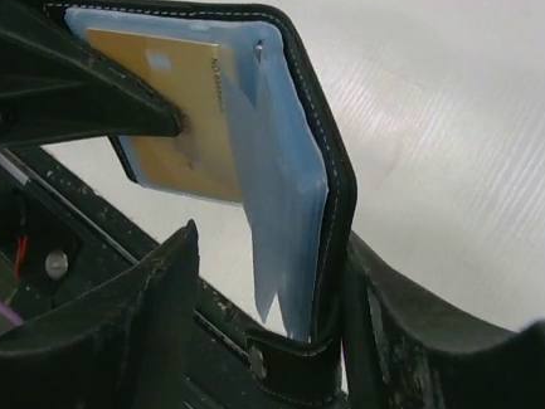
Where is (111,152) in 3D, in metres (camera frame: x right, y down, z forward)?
(-0.161, -0.052, 0.496)

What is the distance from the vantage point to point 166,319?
110mm

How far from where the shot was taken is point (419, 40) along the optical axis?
0.373 meters

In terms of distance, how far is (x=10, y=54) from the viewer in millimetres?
170

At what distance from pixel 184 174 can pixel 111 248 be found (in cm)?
30.7

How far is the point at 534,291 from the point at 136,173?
271 mm

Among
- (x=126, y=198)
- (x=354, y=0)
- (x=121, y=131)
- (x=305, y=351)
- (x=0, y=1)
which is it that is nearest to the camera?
(x=305, y=351)

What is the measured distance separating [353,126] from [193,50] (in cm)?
25.1

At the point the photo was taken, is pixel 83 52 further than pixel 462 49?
No

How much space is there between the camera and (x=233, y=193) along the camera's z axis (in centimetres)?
20.9

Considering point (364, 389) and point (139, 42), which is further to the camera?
point (139, 42)

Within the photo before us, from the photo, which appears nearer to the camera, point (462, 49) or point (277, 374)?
point (277, 374)

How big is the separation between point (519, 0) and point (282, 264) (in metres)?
0.314

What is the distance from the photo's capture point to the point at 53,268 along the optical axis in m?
0.512

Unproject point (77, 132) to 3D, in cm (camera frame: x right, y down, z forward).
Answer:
(-7.6, -2.8, 19.3)

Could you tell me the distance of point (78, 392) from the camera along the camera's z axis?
0.065m

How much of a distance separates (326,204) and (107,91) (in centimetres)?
9.8

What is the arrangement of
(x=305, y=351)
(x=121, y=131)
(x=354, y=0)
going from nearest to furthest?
(x=305, y=351) → (x=121, y=131) → (x=354, y=0)

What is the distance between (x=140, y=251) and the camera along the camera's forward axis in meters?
0.474

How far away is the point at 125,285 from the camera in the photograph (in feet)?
0.332

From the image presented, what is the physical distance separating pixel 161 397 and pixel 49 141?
128mm

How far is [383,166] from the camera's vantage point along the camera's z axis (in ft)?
1.246

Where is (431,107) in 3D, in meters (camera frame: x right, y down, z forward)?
(0.120, -0.073, 0.367)
